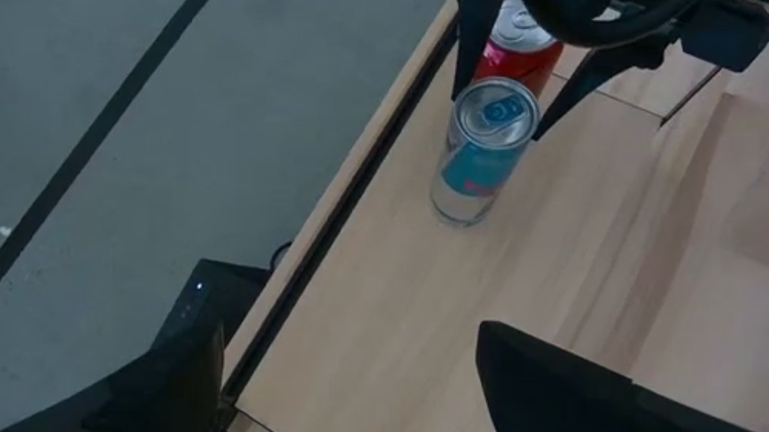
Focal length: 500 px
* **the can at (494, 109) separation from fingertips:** 10 inches
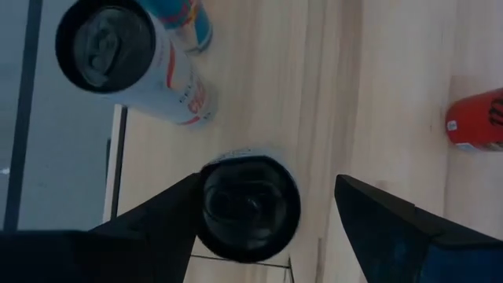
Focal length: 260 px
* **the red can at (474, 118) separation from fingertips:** 11 inches
